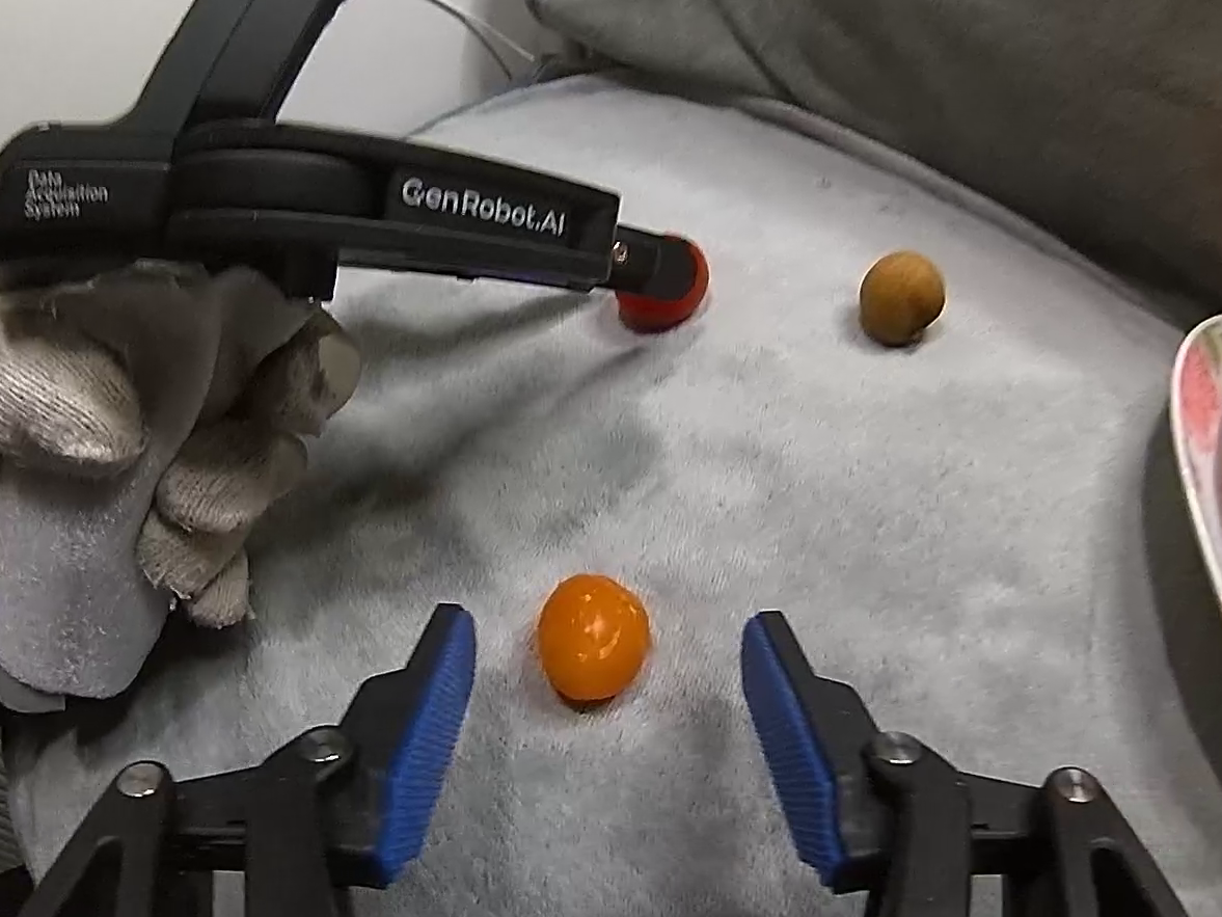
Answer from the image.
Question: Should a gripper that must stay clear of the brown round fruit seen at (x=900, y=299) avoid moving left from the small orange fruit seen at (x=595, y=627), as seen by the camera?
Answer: No

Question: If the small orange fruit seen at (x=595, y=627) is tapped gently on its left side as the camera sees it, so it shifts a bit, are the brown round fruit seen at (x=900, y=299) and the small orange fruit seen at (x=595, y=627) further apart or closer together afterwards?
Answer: Closer together

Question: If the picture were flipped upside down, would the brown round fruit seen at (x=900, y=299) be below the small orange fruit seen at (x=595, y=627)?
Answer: Yes

